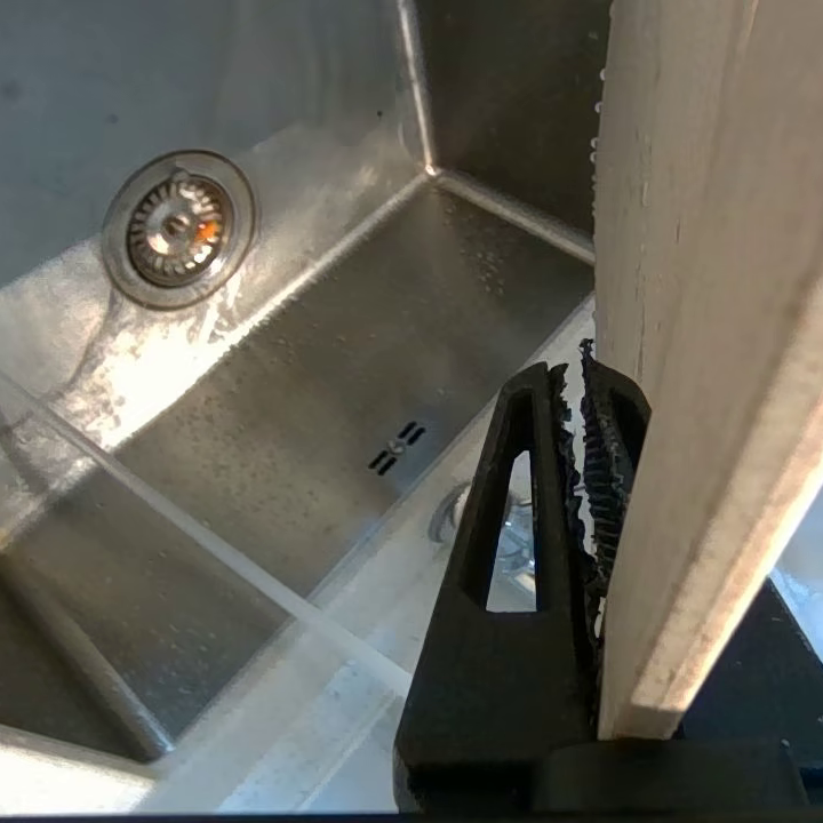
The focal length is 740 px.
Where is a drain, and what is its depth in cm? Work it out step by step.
Position in the image: (182, 209)
Edge pixels: (119, 288), (237, 169)
Size in the image = √((237 - 119)² + (288 - 169)²) = 168 px
Actual size ≈ 11.6 cm
Distance = focal length × actual size / size in the image = 740 × 11.6 / 168 = 51.1 cm
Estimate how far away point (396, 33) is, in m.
0.568
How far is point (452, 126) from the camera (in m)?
0.633
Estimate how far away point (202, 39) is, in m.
0.450
